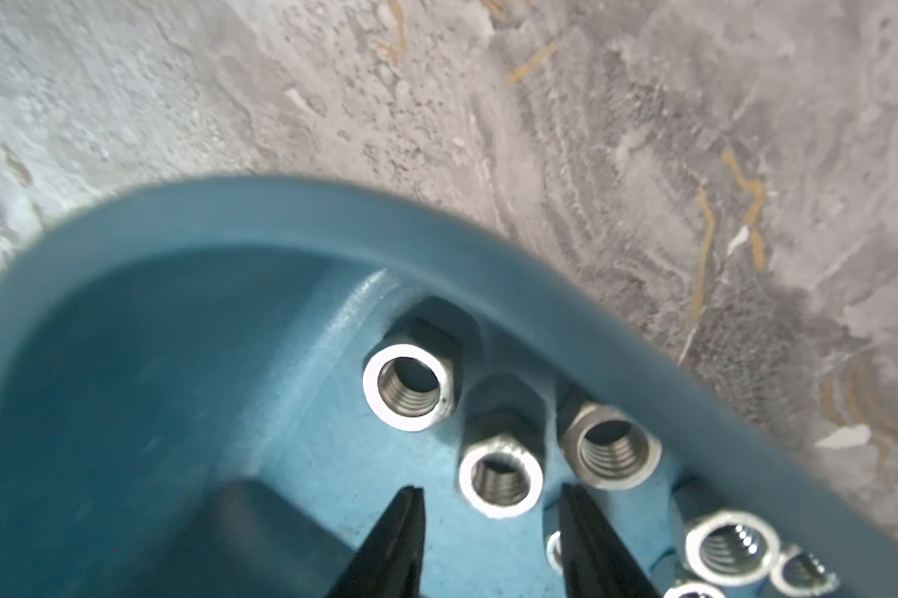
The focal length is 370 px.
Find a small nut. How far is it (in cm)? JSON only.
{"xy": [500, 467], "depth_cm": 10.3}
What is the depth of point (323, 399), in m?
0.107
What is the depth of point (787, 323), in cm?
9.2
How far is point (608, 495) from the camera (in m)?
0.107
